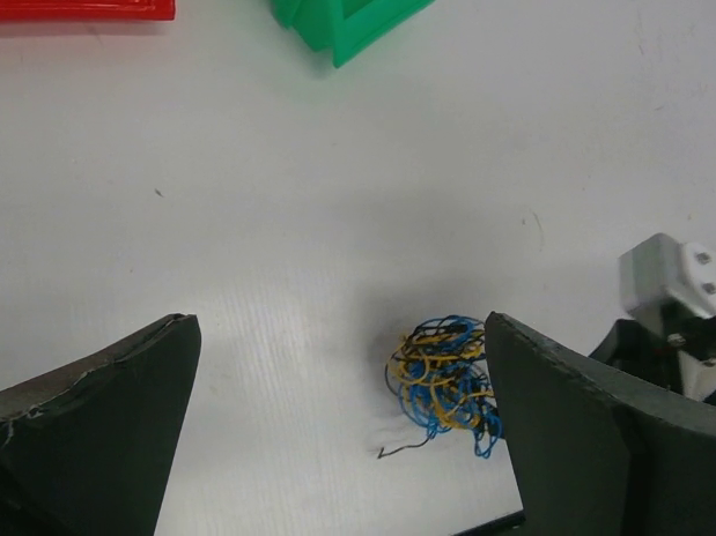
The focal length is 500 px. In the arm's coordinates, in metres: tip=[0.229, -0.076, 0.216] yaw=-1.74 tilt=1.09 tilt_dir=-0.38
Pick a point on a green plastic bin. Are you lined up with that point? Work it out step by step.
Green plastic bin: at (342, 13)
Spot straight below the gripper: (227, 339)
Gap right in the picture ≈ 0.056 m
Gap up in the picture ≈ 0.219 m
Picture right, in the arm's axes = (cos(yaw), sin(yaw)) = (cos(-1.74), sin(-1.74)) = (-0.168, -0.986)
Picture up, in the arm's axes = (-sin(yaw), cos(yaw)) = (0.986, -0.168)
Move = gap right * picture right + gap up * picture up = 0.056 * (-0.168, -0.986) + 0.219 * (0.986, -0.168) = (0.207, -0.092) m
Target = tip + move = (0.229, -0.076) + (0.207, -0.092) = (0.436, -0.168) m
Length of the move = sqrt(0.207^2 + (-0.092)^2) = 0.227 m
Lined up (within 0.02 m)? 0.227 >= 0.02, so no
